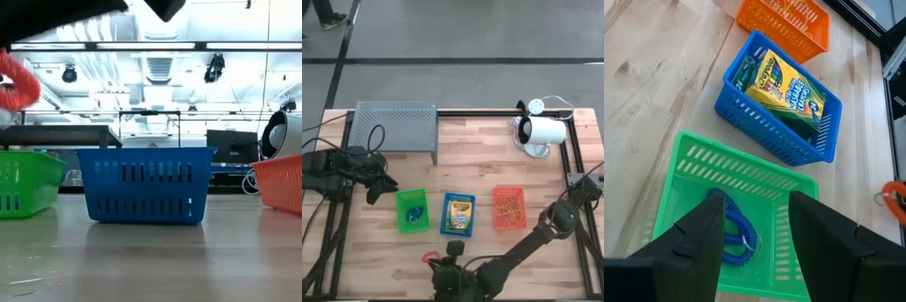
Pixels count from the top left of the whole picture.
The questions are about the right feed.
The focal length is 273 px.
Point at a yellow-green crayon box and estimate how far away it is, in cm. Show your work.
Position in the image: (787, 84)
Endpoints: (755, 69), (820, 120)
Size in the image = √((820 - 755)² + (120 - 69)²) = 83 px
Real size ≈ 9.5 cm
Distance = focal length × real size / size in the image = 273 × 9.5 / 83 = 31.2 cm
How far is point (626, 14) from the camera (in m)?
0.302
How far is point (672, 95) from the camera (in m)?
0.292
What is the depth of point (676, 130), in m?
0.277
